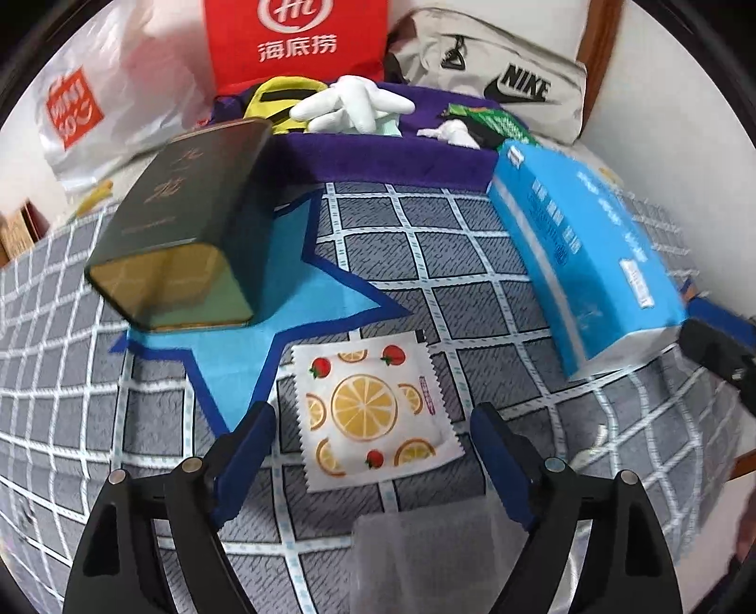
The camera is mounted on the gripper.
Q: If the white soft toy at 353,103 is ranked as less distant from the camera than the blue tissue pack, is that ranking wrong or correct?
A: wrong
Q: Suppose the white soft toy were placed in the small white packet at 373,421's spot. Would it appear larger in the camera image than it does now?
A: yes
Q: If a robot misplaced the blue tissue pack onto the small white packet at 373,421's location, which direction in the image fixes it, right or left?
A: right
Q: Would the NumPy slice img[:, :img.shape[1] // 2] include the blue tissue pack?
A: no
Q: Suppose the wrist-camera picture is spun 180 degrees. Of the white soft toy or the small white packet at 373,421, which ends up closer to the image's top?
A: the small white packet
